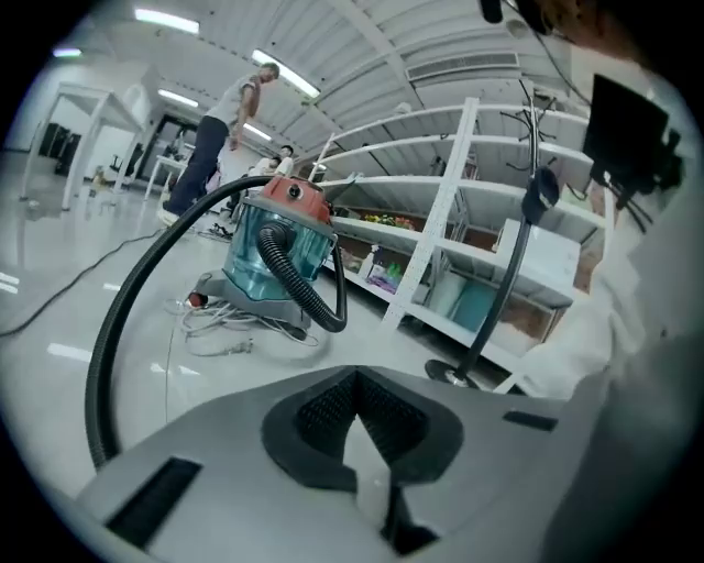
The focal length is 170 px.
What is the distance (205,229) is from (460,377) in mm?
2513

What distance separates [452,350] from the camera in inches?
40.85

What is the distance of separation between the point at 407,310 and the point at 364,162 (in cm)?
182.2

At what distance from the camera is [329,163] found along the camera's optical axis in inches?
80.67

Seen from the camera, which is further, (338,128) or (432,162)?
(338,128)

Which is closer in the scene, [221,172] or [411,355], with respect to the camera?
[411,355]

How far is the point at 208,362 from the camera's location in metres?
0.239

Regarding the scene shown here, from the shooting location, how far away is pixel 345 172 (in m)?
2.184

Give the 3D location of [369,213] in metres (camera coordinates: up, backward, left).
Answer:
(0.920, -2.135, -0.180)

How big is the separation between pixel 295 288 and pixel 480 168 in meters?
1.705

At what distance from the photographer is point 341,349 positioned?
0.538 meters

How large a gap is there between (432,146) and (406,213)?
2.538 ft

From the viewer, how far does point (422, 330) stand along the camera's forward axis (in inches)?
49.55

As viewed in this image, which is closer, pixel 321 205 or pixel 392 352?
pixel 321 205

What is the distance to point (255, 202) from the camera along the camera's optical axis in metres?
0.351

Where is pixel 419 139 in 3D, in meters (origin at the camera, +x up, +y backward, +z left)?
(1.194, -1.079, -0.532)

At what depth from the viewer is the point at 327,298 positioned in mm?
1078

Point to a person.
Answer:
[226, 120]
